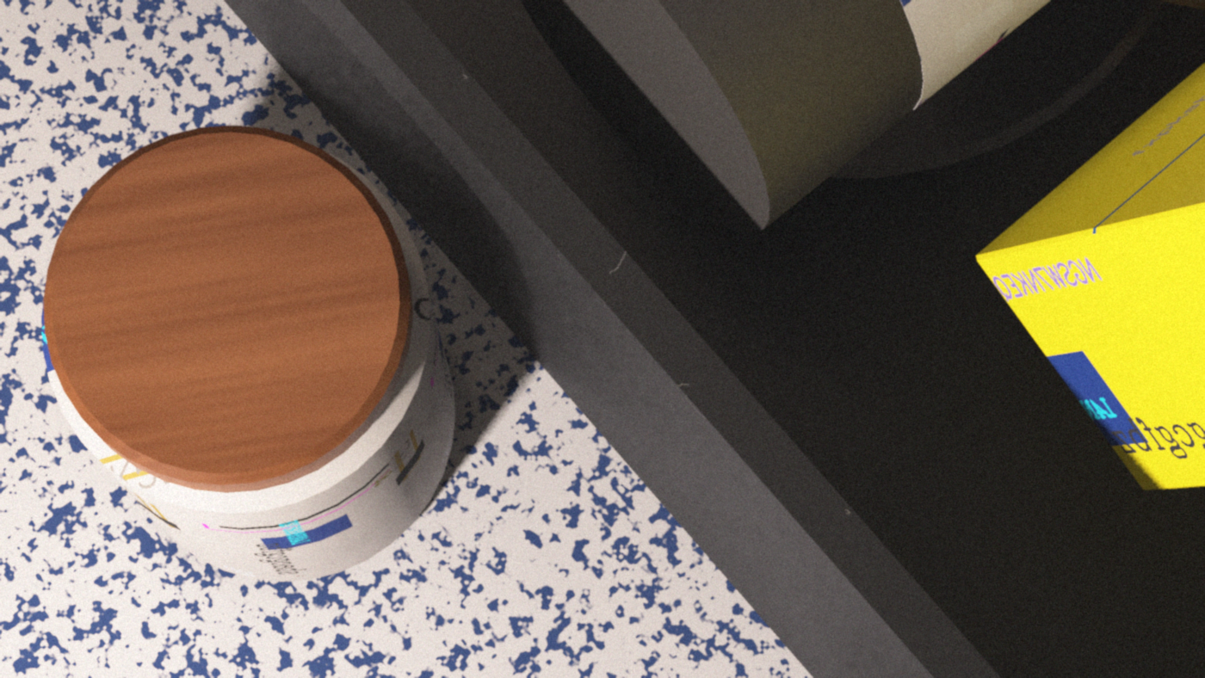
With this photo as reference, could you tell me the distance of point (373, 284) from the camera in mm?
721

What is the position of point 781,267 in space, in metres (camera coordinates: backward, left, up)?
(-0.866, -0.043, 0.017)

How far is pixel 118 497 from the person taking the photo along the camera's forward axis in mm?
859

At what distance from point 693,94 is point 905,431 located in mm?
192

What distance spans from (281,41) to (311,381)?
0.479 feet

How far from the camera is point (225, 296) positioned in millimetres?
721

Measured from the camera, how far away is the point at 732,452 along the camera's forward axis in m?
0.69

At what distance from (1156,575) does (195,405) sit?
10.07 inches

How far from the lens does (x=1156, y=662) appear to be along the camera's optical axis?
84.8 centimetres

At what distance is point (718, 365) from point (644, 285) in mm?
21

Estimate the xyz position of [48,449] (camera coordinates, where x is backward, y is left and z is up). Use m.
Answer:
(-0.861, 0.133, -0.027)

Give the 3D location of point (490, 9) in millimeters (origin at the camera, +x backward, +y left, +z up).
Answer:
(-878, 27, 81)

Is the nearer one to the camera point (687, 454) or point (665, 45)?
point (665, 45)

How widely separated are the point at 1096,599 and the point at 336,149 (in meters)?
0.21

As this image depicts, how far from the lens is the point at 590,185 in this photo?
2.854ft

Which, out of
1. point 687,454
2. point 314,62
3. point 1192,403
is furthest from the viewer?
point 314,62

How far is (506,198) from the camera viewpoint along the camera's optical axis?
70.7cm

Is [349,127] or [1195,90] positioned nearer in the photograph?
[1195,90]

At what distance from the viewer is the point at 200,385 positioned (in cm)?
71.8

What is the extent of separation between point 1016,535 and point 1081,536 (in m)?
0.01

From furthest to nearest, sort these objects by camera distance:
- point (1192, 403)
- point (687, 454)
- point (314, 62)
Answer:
point (314, 62) > point (687, 454) > point (1192, 403)

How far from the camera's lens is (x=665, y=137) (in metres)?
0.72
